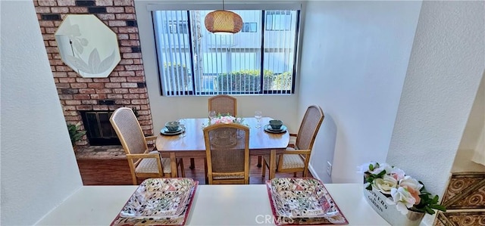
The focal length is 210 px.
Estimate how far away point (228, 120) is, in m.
2.145
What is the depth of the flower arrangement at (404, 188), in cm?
77.3
